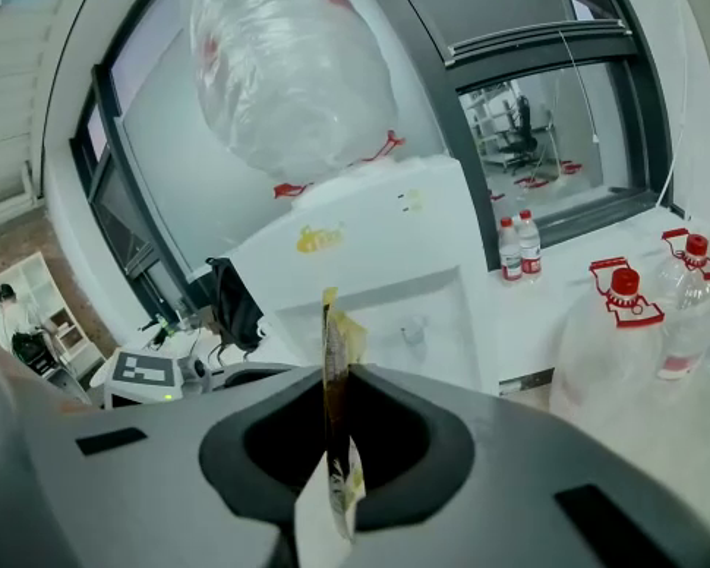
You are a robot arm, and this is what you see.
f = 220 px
- the point at [133, 207] depth (from camera) (mm): 1120
- depth of the point at [469, 78] (mm): 522
- est. distance the point at [133, 207] to the point at [457, 253] (mm): 2018
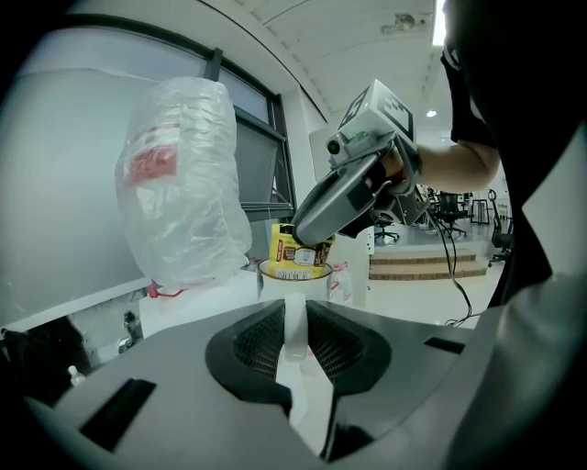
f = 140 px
- the yellow printed packet at [295, 251] depth (from camera) (mm): 129
- depth of the point at [291, 104] (mm): 1600
- est. distance the yellow printed packet at [295, 251] to the white counter at [198, 295] (mm): 263
